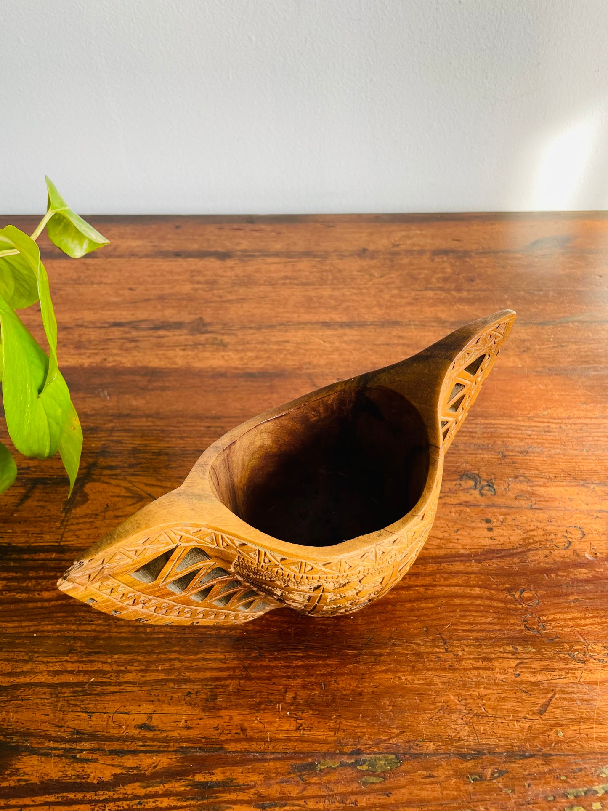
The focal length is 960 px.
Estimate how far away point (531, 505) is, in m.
0.505
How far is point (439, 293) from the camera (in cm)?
66.2
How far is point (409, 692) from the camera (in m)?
0.427
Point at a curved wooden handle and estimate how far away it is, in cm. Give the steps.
Location: (470, 368)
Endpoints: (444, 451), (503, 310)
Size in pixels = sqrt((503 - 444)**2 + (451 - 310)**2) = 153 px
Physical size ~ 7.5 cm
Depth = focal length * physical size / size in pixels = 960 * 7.5 / 153 = 47.1 cm
